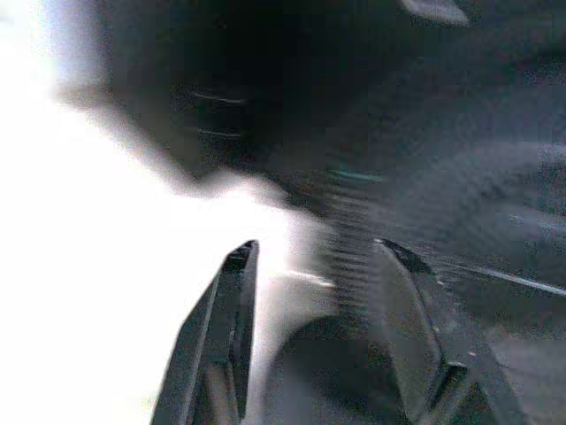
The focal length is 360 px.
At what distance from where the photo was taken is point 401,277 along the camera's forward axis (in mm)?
91

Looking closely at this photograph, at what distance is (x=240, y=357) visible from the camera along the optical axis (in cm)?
7.7

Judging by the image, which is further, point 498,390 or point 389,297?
point 389,297

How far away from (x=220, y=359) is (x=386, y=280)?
5.5 centimetres

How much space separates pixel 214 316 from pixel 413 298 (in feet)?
0.149

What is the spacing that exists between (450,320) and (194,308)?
0.056 meters

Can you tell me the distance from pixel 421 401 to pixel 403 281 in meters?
0.027

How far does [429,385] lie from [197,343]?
4.8 centimetres

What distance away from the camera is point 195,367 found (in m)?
0.068

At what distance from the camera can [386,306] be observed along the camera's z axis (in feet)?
0.336

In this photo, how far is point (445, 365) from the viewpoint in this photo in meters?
0.069

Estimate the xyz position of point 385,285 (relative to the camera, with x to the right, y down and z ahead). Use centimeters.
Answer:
(2.9, 2.2, 10.4)

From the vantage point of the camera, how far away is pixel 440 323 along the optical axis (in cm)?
7.5

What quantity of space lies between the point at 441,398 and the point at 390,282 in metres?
0.033

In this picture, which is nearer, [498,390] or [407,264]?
[498,390]

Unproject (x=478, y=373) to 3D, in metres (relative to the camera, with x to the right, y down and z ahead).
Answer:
(0.036, 0.031, 0.066)

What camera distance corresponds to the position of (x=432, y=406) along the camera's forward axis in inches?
2.92

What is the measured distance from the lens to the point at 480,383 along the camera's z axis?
6.5cm

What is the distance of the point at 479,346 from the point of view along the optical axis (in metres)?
0.072

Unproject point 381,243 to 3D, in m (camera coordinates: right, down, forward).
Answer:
(0.031, 0.011, 0.112)
